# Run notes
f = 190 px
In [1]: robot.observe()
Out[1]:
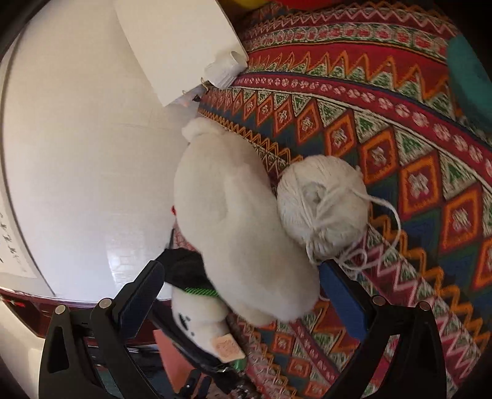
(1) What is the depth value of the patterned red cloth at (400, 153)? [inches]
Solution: 3.7
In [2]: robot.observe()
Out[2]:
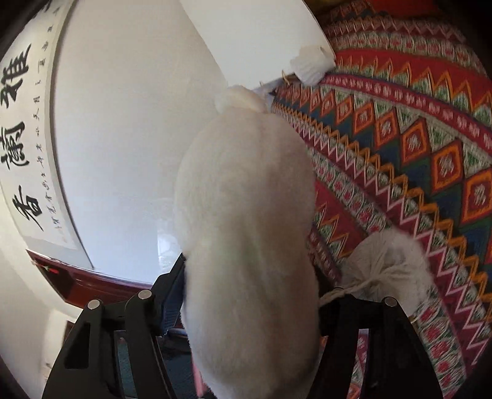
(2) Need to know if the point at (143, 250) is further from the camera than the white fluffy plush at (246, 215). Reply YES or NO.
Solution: YES
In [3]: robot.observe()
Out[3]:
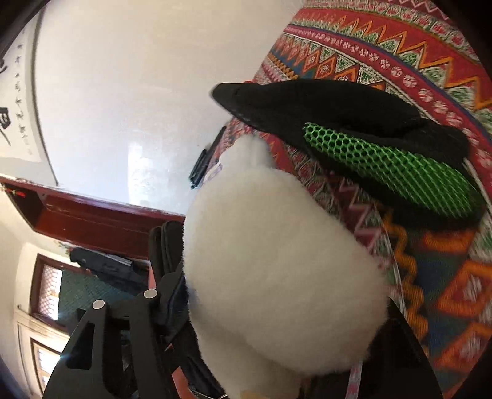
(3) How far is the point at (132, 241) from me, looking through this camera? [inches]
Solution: 65.4
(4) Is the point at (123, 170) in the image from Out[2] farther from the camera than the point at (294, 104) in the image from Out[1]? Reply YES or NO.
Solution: YES
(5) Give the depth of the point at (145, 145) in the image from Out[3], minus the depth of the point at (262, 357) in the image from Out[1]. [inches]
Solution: 16.9
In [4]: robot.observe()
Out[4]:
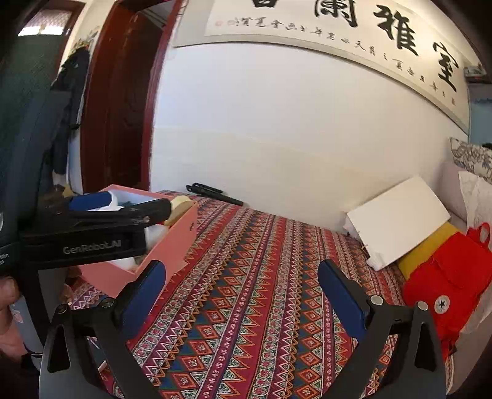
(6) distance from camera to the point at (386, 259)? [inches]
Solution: 24.1
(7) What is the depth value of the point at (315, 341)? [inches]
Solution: 12.9
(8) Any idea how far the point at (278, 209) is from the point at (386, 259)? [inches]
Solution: 23.6
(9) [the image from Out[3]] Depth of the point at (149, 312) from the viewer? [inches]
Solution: 2.5
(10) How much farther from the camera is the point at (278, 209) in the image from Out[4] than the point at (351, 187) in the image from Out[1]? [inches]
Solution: 34.4
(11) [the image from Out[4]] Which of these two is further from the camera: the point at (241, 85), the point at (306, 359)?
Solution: point at (241, 85)
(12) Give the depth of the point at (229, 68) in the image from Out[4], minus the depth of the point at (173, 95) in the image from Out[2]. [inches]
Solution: 10.0
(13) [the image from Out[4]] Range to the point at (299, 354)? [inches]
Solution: 11.7
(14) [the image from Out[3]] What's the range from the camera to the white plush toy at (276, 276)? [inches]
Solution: 2.7
